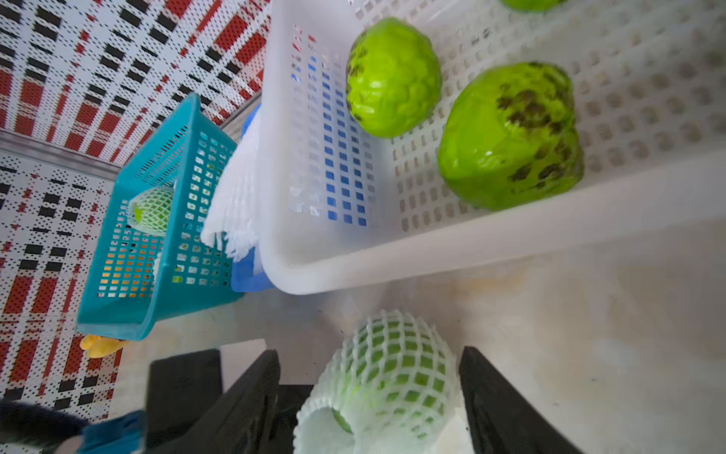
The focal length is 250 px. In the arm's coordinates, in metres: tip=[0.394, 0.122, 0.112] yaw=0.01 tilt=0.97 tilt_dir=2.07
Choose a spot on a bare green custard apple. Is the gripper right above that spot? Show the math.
Bare green custard apple: pixel (394, 68)
Going straight down, the gripper lands at: (419, 356)
Offset right in the image ≈ 0.004 m
Offset up in the image ≈ 0.164 m
Image right, in the arm's axes = (cos(yaw), sin(yaw)) = (cos(0.01), sin(0.01)) = (1.000, 0.010)
Image up, in the arm's axes = (-sin(yaw), cos(yaw)) = (-0.010, 1.000)
Move = offset right · image right + offset up · image up = 0.004 · (1.000, 0.010) + 0.164 · (-0.010, 1.000) = (0.002, 0.164) m
New position = tip + move = (0.394, 0.122) + (0.002, 0.164) = (0.396, 0.286) m
Length of the move = √(0.002² + 0.164²) = 0.164 m
Lined up (within 0.02 m)? 0.164 ≥ 0.02, so no
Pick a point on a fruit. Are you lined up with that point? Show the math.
Fruit: pixel (510, 153)
Going straight down, the gripper lands at: (419, 356)
Offset right in the image ≈ 0.058 m
Offset up in the image ≈ 0.081 m
Image right, in the arm's axes = (cos(yaw), sin(yaw)) = (cos(0.01), sin(0.01)) = (1.000, 0.010)
Image up, in the arm's axes = (-sin(yaw), cos(yaw)) = (-0.010, 1.000)
Move = offset right · image right + offset up · image up = 0.058 · (1.000, 0.010) + 0.081 · (-0.010, 1.000) = (0.057, 0.082) m
New position = tip + move = (0.394, 0.122) + (0.057, 0.082) = (0.451, 0.204) m
Length of the move = √(0.057² + 0.082²) = 0.100 m
Lined up (within 0.02 m)? 0.100 ≥ 0.02, so no
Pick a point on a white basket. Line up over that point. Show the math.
White basket: pixel (641, 52)
Going straight down, the gripper lands at: (419, 356)
Offset right in the image ≈ 0.130 m
Offset up in the image ≈ 0.151 m
Image right, in the arm's axes = (cos(yaw), sin(yaw)) = (cos(0.01), sin(0.01)) = (1.000, 0.010)
Image up, in the arm's axes = (-sin(yaw), cos(yaw)) = (-0.010, 1.000)
Move = offset right · image right + offset up · image up = 0.130 · (1.000, 0.010) + 0.151 · (-0.010, 1.000) = (0.128, 0.152) m
New position = tip + move = (0.394, 0.122) + (0.128, 0.152) = (0.522, 0.274) m
Length of the move = √(0.128² + 0.152²) = 0.199 m
Lined up before moving (within 0.02 m)? 0.199 ≥ 0.02, so no
